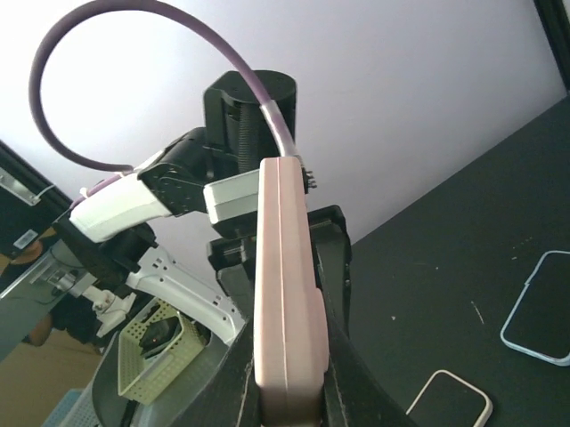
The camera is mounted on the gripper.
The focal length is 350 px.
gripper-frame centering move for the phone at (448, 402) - right by 19.4 cm; down by 31.4 cm
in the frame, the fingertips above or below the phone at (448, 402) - above
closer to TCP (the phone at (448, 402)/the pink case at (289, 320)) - the pink case
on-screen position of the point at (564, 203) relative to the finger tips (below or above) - above
